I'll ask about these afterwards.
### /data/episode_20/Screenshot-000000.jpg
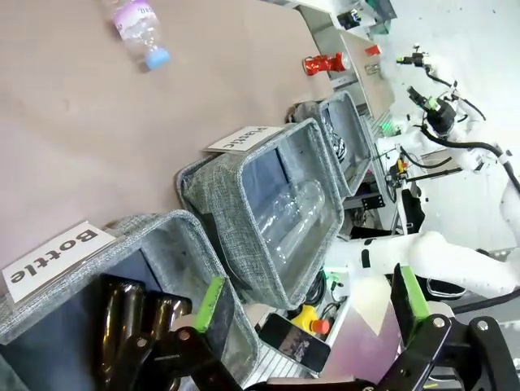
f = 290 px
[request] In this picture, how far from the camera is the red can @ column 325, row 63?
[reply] 74 cm
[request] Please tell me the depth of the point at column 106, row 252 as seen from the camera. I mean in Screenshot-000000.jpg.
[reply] 22 cm
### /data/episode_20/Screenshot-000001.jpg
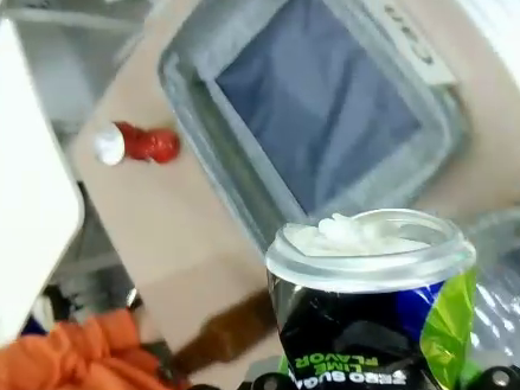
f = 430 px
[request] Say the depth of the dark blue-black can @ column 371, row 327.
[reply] 10 cm
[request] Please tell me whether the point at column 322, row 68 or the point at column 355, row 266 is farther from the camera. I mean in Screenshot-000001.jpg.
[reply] The point at column 322, row 68
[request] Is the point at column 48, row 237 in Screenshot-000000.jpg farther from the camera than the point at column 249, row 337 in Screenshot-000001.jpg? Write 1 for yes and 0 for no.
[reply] 0
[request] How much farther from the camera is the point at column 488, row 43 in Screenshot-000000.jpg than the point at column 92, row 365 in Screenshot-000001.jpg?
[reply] 141 cm
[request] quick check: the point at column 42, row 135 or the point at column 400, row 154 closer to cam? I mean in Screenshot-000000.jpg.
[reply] The point at column 42, row 135
